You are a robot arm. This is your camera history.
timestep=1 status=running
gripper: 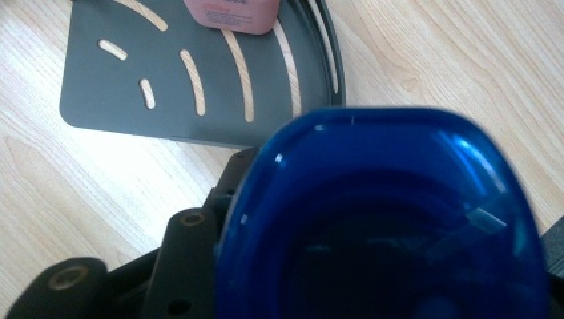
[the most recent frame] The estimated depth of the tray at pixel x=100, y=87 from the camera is 23.2 centimetres.
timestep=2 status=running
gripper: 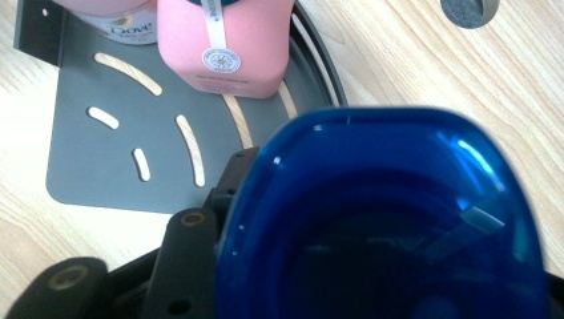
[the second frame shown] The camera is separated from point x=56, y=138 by 21.1 centimetres.
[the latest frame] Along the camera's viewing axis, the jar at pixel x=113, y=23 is 17.4 centimetres out.
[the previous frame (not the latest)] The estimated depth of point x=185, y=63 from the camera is 23.7 centimetres.
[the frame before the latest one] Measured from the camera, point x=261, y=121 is 24.1 centimetres away.
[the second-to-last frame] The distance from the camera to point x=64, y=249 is 23.5 centimetres.
